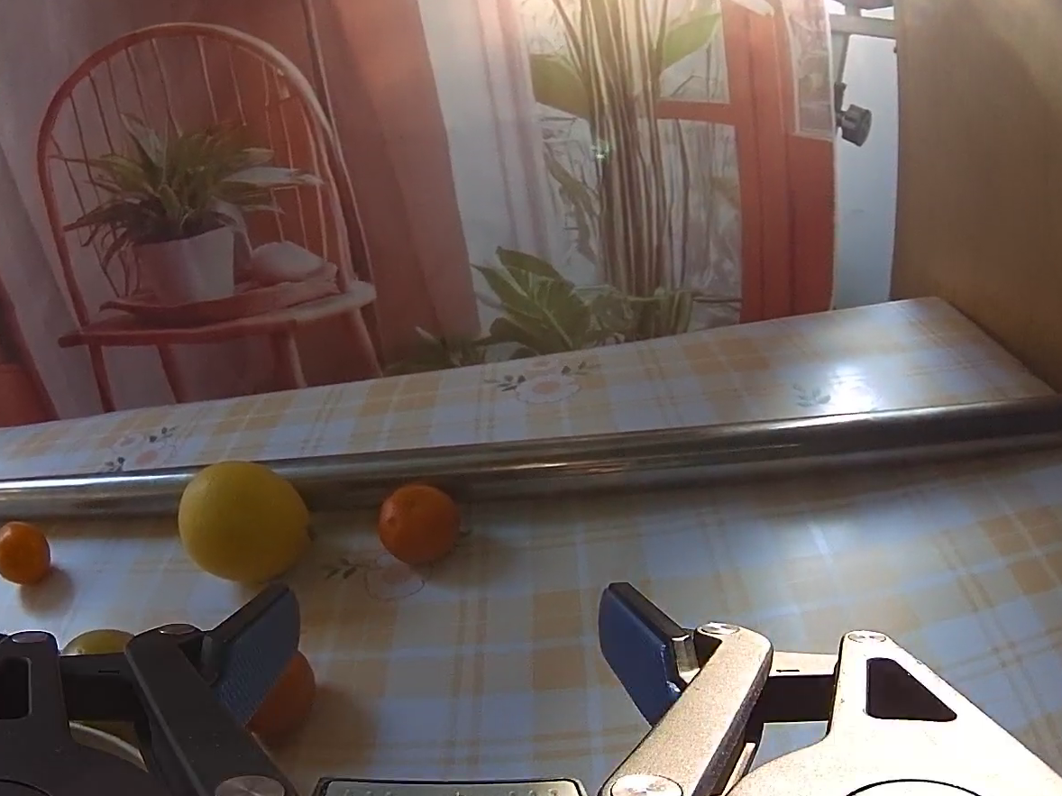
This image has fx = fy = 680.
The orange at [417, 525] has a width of 3.5 cm.
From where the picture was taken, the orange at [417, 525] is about 28.3 cm away.
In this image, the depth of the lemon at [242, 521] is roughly 27.8 cm.
